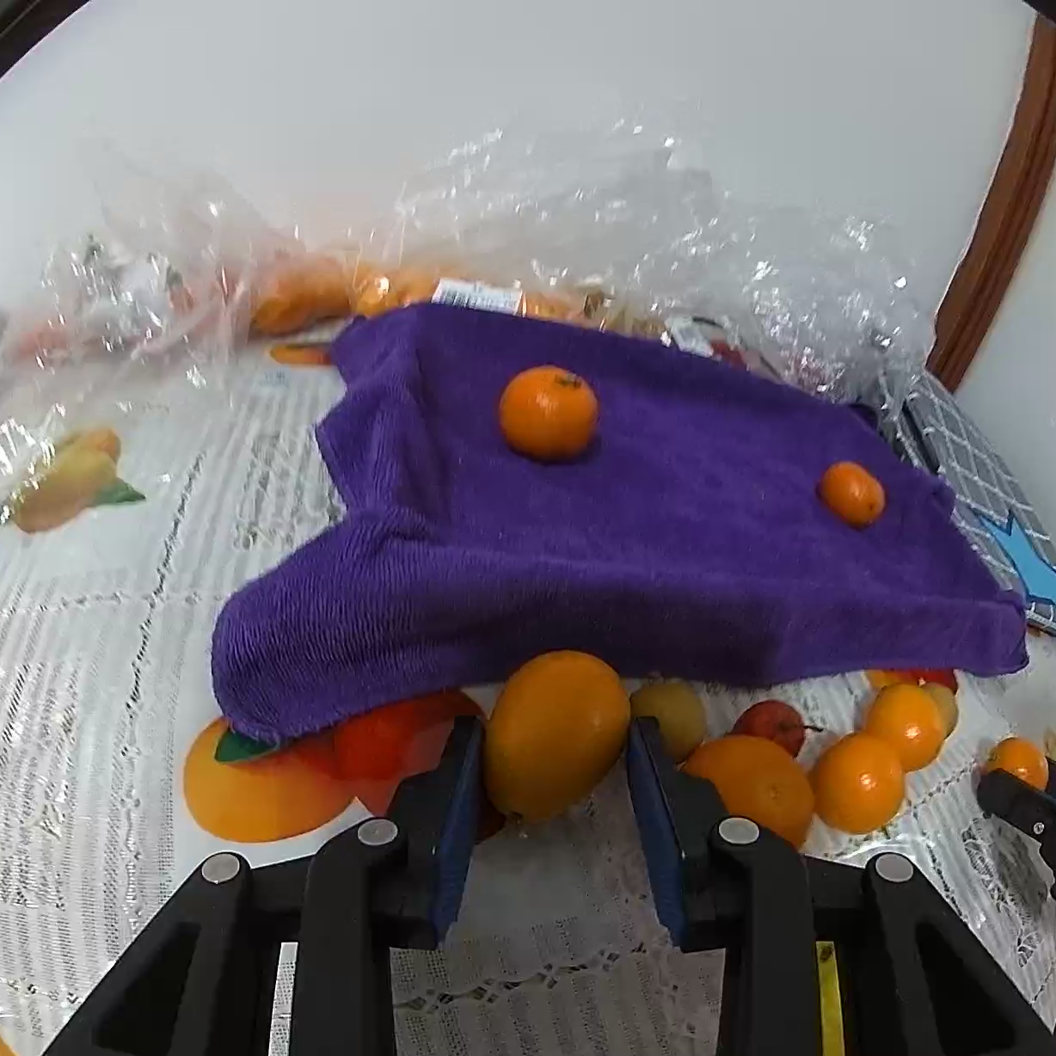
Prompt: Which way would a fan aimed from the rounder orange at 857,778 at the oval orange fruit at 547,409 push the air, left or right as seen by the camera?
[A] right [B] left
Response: [B]

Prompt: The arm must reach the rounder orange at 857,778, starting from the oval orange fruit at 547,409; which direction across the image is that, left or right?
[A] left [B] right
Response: [B]

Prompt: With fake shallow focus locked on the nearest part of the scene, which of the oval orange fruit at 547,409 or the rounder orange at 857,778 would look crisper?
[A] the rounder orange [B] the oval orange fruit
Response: [A]

